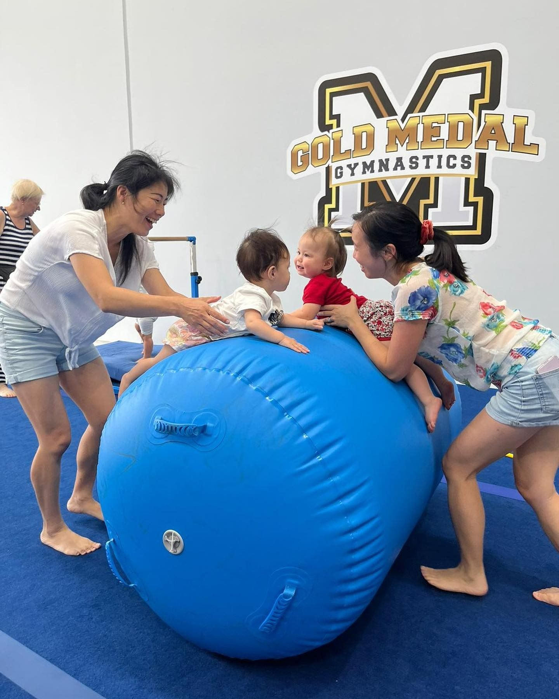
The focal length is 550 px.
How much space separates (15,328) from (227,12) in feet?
12.4

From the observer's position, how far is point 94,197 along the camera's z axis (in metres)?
1.87

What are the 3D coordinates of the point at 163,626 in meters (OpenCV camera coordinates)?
(-0.35, 0.84, 1.66)

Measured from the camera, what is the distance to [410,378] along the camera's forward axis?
1758mm

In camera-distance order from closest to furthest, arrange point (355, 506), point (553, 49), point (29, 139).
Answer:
point (355, 506) < point (553, 49) < point (29, 139)

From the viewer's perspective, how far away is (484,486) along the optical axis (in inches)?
99.9

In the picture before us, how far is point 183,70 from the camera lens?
4.81 m

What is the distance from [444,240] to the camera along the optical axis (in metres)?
1.69

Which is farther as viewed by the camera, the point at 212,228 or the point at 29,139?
the point at 29,139

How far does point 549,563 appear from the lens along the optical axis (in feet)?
6.36

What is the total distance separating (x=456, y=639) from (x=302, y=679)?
47 cm

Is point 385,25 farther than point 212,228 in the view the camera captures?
No

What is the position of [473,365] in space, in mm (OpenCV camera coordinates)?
(601, 50, 1706)

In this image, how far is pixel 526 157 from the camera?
3.63m

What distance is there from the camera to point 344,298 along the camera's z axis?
6.42 feet

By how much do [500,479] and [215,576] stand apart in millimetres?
1789

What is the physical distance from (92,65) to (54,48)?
0.56m

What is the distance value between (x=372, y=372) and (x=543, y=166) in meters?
2.77

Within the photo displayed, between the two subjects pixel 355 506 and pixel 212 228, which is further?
pixel 212 228

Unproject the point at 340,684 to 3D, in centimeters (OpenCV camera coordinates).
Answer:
(16, 87, 142)

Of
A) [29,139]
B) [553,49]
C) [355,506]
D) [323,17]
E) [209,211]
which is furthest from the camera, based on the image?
[29,139]

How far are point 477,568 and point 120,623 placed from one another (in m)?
1.13

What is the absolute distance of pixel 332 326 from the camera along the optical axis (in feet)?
6.14
